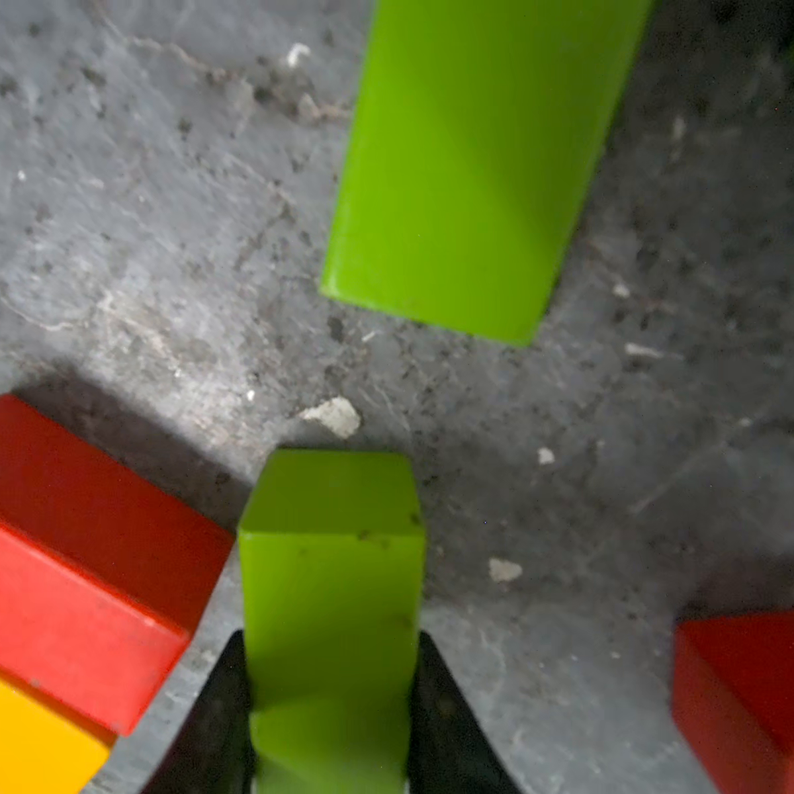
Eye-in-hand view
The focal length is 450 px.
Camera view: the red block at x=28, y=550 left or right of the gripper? I'm going with left.
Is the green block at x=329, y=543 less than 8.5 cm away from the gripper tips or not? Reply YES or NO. YES.
